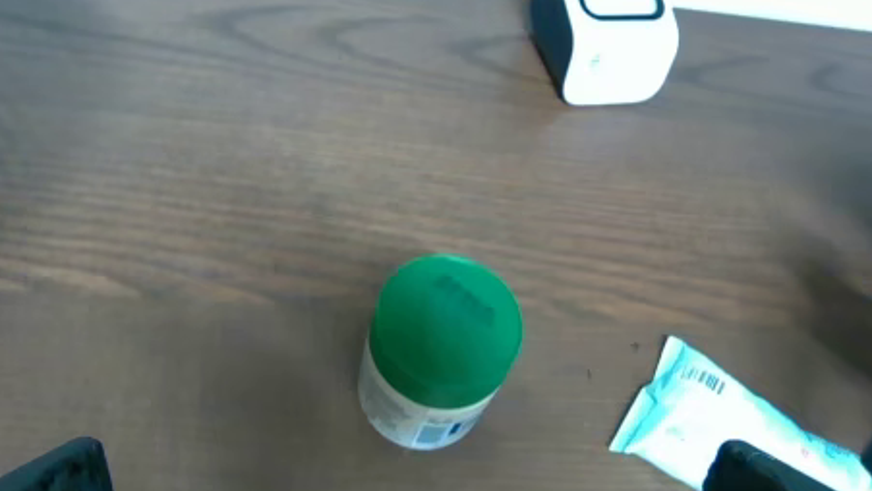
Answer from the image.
What is the distance between the camera and the green-lidded jar @ (x=443, y=343)? A rough figure will do. Tell me briefly.
About 27 centimetres.
From this photo, how wide is the green-lidded jar @ (x=443, y=343)? A rough figure will do. Tell me briefly.
6 centimetres or so.
